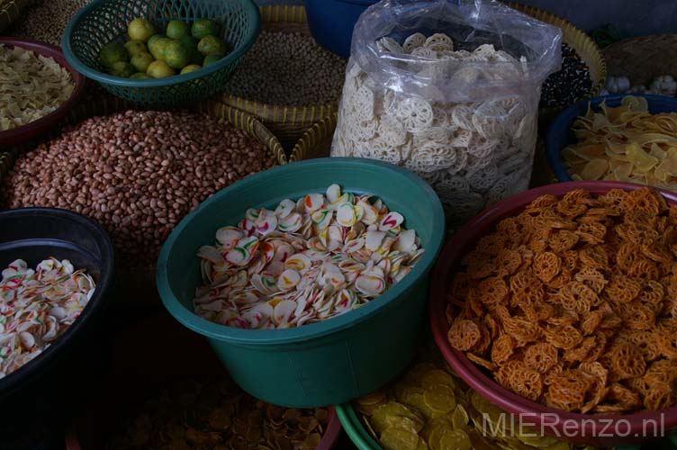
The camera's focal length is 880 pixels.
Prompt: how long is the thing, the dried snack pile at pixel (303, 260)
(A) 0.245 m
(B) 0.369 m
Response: B

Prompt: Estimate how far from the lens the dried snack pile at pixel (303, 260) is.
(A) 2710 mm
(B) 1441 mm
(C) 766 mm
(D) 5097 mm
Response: B

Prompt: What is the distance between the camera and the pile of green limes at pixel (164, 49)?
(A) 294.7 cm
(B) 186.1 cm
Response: B

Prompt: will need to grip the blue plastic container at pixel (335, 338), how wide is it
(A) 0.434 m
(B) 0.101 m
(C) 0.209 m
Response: A

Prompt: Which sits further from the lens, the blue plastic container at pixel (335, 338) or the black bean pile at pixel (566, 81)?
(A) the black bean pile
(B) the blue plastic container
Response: A

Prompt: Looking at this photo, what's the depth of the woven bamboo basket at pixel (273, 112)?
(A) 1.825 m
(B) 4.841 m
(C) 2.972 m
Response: A

